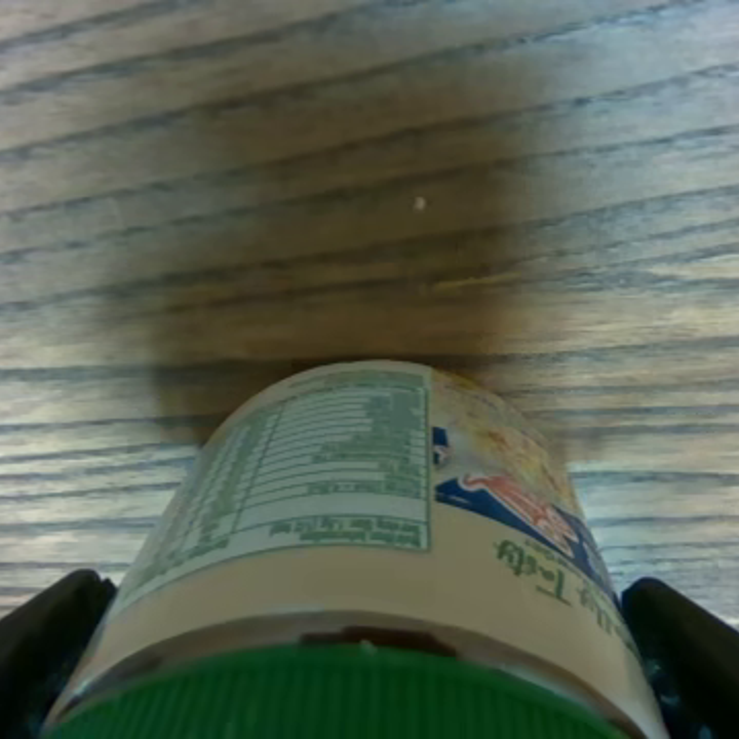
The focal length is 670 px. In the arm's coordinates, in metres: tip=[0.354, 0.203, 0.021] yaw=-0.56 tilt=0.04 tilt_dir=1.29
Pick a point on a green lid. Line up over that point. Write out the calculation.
Green lid: pixel (341, 690)
Spot straight below the gripper: (385, 501)
Gap right in the picture ≈ -0.003 m
Gap up in the picture ≈ 0.023 m, ignoring height (the point only appears below the landing spot because of the viewpoint)
Picture right, in the arm's axes = (cos(yaw), sin(yaw)) = (cos(-0.56), sin(-0.56)) = (0.847, -0.531)
Picture up, in the arm's axes = (-sin(yaw), cos(yaw)) = (0.531, 0.847)
Move = gap right × picture right + gap up × picture up = -0.003 × (0.847, -0.531) + 0.023 × (0.531, 0.847) = (0.010, 0.021) m
Target = tip + move = (0.354, 0.203) + (0.010, 0.021) = (0.364, 0.224) m
Length of the move = √(0.010² + 0.021²) = 0.023 m
Lined up to begin with (within 0.02 m)? 0.023 ≥ 0.02, so no
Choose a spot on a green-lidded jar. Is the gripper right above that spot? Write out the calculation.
Green-lidded jar: pixel (364, 596)
Spot straight below the gripper: (385, 501)
Gap right in the picture ≈ -0.001 m
Gap up in the picture ≈ 0.026 m, ignoring height (the point only appears below the landing spot because of the viewpoint)
Picture right, in the arm's axes = (cos(yaw), sin(yaw)) = (cos(-0.56), sin(-0.56)) = (0.847, -0.531)
Picture up, in the arm's axes = (-sin(yaw), cos(yaw)) = (0.531, 0.847)
Move = gap right × picture right + gap up × picture up = -0.001 × (0.847, -0.531) + 0.026 × (0.531, 0.847) = (0.013, 0.023) m
Target = tip + move = (0.354, 0.203) + (0.013, 0.023) = (0.367, 0.226) m
Length of the move = √(0.013² + 0.023²) = 0.026 m
Lined up (within 0.02 m)? 0.026 ≥ 0.02, so no
